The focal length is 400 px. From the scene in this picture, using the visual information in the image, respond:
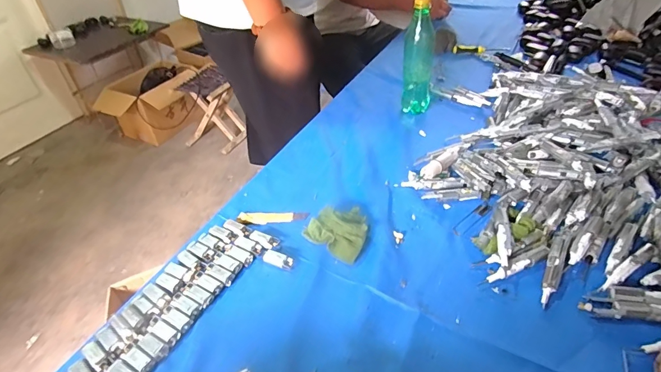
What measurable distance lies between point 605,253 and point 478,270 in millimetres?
176

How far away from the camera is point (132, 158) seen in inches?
75.77

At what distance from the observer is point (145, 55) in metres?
2.23

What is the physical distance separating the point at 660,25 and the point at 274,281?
1.17 meters

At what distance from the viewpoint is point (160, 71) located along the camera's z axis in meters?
1.91

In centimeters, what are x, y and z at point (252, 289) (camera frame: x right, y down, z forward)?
(-10.8, 14.2, 54.5)

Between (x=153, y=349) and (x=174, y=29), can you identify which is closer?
(x=153, y=349)

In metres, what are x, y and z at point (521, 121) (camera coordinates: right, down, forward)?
(0.368, -0.125, 0.762)

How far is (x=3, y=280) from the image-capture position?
4.469ft

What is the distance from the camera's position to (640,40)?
102.7cm

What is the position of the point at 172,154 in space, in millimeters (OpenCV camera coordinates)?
(-762, -150, 1906)

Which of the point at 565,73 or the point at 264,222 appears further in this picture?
the point at 565,73

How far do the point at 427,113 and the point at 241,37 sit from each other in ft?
1.49

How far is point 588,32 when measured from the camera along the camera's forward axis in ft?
3.68

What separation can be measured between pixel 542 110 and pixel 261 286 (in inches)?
24.33

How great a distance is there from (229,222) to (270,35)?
17.72 inches

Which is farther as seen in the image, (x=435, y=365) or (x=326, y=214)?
(x=326, y=214)

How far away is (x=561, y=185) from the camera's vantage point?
2.012ft

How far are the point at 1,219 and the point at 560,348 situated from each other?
6.531ft

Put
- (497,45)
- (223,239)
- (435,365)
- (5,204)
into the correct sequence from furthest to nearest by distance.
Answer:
1. (5,204)
2. (497,45)
3. (223,239)
4. (435,365)

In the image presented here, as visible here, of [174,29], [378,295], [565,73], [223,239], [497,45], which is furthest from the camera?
[174,29]

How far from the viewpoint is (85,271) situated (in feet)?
4.50

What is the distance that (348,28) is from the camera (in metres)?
1.47
